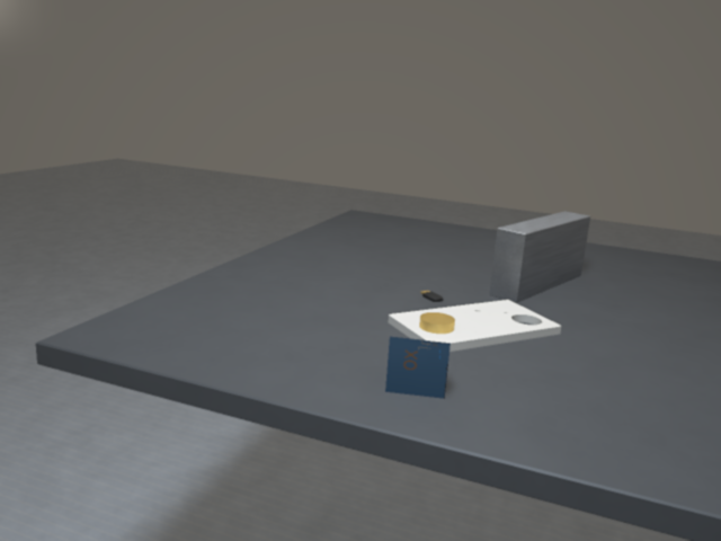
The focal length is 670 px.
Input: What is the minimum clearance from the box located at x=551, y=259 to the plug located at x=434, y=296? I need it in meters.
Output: 0.088
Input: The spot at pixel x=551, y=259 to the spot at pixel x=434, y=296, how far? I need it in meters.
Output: 0.221
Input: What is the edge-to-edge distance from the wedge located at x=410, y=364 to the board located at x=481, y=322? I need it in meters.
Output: 0.041
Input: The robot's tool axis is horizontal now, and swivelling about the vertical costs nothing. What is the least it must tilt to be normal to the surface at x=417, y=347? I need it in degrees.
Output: 0
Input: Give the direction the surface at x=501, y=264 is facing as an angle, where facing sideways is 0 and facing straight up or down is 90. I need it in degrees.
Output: 0
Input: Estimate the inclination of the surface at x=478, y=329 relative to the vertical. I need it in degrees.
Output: 90
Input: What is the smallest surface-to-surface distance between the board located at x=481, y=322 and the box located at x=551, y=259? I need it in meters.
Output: 0.028
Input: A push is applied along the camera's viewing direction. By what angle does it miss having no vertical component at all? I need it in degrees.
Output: 16
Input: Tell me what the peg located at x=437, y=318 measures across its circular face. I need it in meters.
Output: 0.046
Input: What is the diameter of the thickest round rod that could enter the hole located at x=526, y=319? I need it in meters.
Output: 0.043
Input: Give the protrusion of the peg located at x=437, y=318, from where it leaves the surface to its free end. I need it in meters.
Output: 0.013
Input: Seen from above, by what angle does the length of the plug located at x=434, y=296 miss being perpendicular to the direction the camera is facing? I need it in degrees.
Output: 60
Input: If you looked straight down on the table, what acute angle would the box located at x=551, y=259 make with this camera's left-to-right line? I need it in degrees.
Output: 48
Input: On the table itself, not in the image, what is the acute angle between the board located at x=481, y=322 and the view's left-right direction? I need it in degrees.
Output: 27
